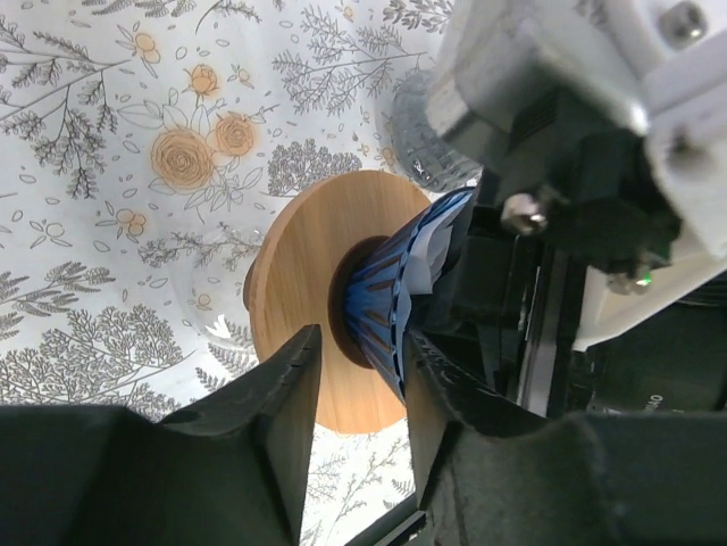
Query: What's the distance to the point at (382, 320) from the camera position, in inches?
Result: ~6.0 in
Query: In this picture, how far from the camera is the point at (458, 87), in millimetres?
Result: ~65 mm
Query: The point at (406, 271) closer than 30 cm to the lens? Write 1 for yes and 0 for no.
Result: 1
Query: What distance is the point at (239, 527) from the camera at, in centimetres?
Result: ~6.6 cm
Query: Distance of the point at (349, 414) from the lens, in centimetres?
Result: ~19.3 cm
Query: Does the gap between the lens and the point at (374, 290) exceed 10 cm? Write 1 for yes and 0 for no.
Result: 1
